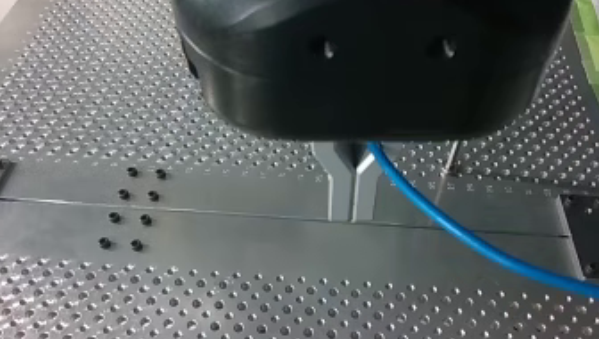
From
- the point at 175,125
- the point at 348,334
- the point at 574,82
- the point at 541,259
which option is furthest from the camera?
the point at 574,82

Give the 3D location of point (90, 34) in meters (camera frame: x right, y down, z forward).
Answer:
(-0.282, -0.182, 0.745)

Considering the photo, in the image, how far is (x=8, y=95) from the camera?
0.659m

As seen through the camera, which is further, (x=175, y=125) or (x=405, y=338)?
(x=175, y=125)

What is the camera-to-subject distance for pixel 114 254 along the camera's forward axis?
51.2cm

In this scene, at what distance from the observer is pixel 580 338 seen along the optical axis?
45.7cm

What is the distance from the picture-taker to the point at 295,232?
528mm

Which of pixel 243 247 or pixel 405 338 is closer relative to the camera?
pixel 405 338

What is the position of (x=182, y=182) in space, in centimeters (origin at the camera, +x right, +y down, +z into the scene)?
(-12.2, 1.4, 57.1)

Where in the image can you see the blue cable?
(500,257)

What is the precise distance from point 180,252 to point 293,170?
0.486ft

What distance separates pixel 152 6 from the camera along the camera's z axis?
793 mm

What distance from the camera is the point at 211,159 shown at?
59.3 centimetres

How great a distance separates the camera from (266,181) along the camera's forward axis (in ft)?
1.879

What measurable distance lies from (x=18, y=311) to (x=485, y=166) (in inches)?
18.77

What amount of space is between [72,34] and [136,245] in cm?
37.4

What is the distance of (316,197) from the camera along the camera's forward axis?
1.831 feet

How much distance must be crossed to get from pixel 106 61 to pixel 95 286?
0.331m
